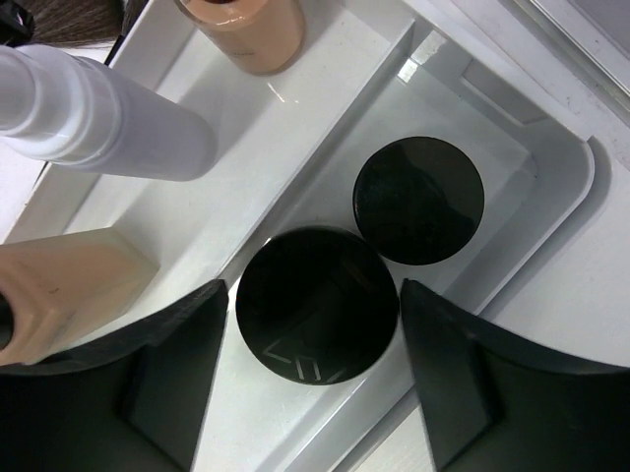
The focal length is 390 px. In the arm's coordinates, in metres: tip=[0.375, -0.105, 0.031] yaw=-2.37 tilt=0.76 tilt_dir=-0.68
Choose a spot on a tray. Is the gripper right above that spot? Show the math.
Tray: pixel (576, 172)
Going straight down, the gripper lands at: (311, 288)
Gap right in the picture ≈ 0.091 m
Gap up in the picture ≈ 0.043 m
Picture right, in the arm's axes = (cos(yaw), sin(yaw)) = (cos(-2.37), sin(-2.37)) = (-0.717, -0.697)
Picture up, in the arm's axes = (-sin(yaw), cos(yaw)) = (0.697, -0.717)
Move = gap right * picture right + gap up * picture up = 0.091 * (-0.717, -0.697) + 0.043 * (0.697, -0.717) = (-0.035, -0.094) m
Target = tip + move = (0.375, -0.105) + (-0.035, -0.094) = (0.340, -0.199) m
Distance to move = sqrt((-0.035)^2 + (-0.094)^2) = 0.100 m
Lined up (within 0.02 m)? 0.100 >= 0.02, so no
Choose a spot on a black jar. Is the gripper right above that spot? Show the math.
Black jar: pixel (317, 320)
Going straight down, the gripper lands at: (311, 288)
Gap right in the picture ≈ 0.004 m
Gap up in the picture ≈ -0.009 m
Picture right, in the arm's axes = (cos(yaw), sin(yaw)) = (cos(-2.37), sin(-2.37)) = (-0.717, -0.697)
Picture up, in the arm's axes = (-sin(yaw), cos(yaw)) = (0.697, -0.717)
Move = gap right * picture right + gap up * picture up = 0.004 * (-0.717, -0.697) + (-0.009) * (0.697, -0.717) = (-0.009, 0.004) m
Target = tip + move = (0.375, -0.105) + (-0.009, 0.004) = (0.366, -0.101) m
Distance to move = sqrt((-0.009)^2 + 0.004^2) = 0.010 m
Lined up (within 0.02 m)? 0.010 < 0.02, so yes
